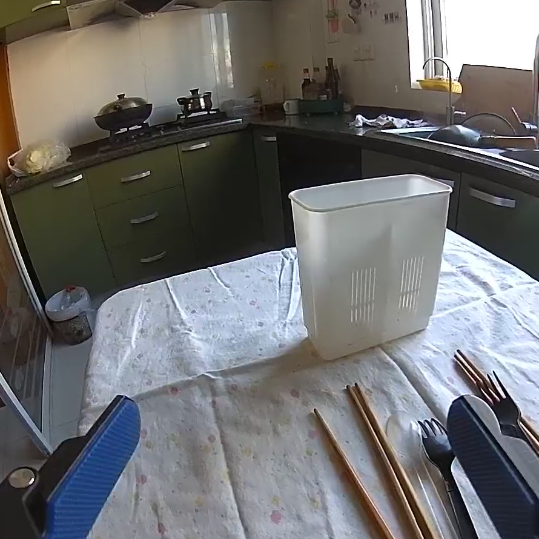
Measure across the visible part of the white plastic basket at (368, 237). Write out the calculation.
True size ≈ 16.2 cm
Edges: (368, 179), (387, 340)
Size in pixels = √((387 − 368)² + (340 − 179)²) = 162 px
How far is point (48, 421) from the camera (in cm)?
115.2
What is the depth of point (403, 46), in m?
1.39
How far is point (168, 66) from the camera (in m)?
1.88
